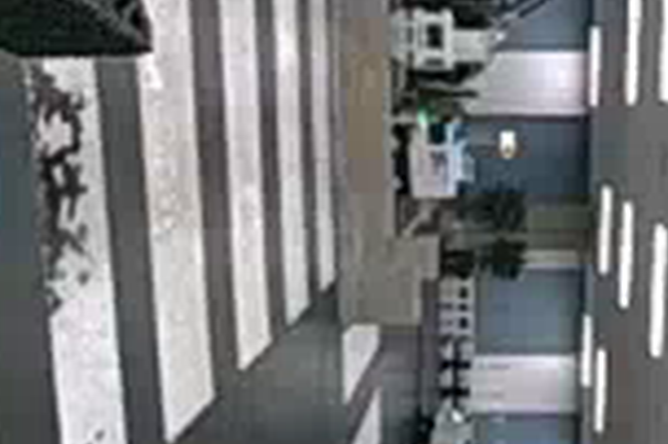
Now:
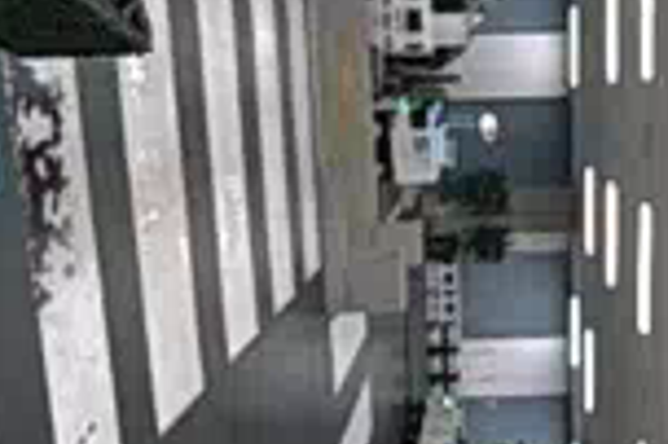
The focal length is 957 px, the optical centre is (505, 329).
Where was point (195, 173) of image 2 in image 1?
[211, 183]
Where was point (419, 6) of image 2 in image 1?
[441, 22]
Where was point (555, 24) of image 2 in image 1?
[577, 42]
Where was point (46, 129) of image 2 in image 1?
[65, 135]
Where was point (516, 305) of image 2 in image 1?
[529, 321]
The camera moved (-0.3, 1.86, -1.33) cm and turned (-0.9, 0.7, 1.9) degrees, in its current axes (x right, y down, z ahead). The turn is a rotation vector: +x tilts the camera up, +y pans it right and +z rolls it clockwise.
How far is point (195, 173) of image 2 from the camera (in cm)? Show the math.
Match in image 1: (211, 183)
Lens distortion: small
Corrected for the turn = (211, 183) rotated by (0.9, -0.7, -1.9) degrees = (192, 177)
Shift in y = 177 - 173 = 4 px, too small to triangulate
Depth: about 374.2 cm
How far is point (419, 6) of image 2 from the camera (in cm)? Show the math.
Match in image 1: (441, 22)
Lens distortion: small
Corrected for the turn = (441, 22) rotated by (0.9, -0.7, -1.9) degrees = (418, 8)
Shift in y = 8 - 6 = 2 px, too small to triangulate
Depth: about 874.1 cm
